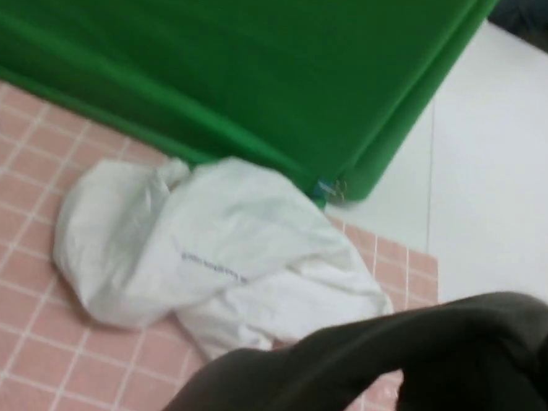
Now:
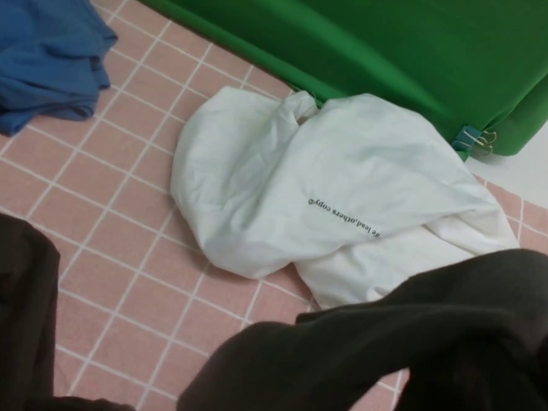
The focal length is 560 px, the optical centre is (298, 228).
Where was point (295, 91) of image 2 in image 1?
[169, 157]
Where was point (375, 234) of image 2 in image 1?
[242, 279]
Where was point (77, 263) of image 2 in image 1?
out of view
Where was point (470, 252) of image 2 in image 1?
[330, 285]
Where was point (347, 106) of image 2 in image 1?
[213, 171]
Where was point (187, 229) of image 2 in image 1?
[70, 290]
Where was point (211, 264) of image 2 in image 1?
[94, 320]
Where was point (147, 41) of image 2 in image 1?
[27, 124]
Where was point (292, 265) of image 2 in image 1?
[172, 313]
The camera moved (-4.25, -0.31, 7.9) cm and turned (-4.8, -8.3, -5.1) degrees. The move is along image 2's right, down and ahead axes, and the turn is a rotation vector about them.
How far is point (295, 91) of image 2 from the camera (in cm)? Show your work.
Match in image 1: (169, 157)
Lens distortion: small
Without the rotation = (169, 157) rotated by (4.8, 8.3, 5.1) degrees = (260, 103)
Shift in x = 260 - 295 = -35 px
Pixels from centre = 260 - 298 = -38 px
Depth = (focal length × move right - pixels from centre × move ahead) / shift = (560 × (-4.25) - (-38) × 7.9) / (-35) = (-2380 - (-300.2)) / (-35) = -2079.8 / (-35) = 59.4 cm
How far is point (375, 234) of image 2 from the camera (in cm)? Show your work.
Match in image 1: (242, 279)
Lens distortion: small
Without the rotation = (242, 279) rotated by (4.8, 8.3, 5.1) degrees = (321, 230)
Shift in x = 321 - 375 = -54 px
Pixels from centre = 321 - 298 = 23 px
Depth = (focal length × move right - pixels from centre × move ahead) / shift = (560 × (-4.25) - 23 × 7.9) / (-54) = (-2380 - 181.7) / (-54) = -2561.7 / (-54) = 47.4 cm
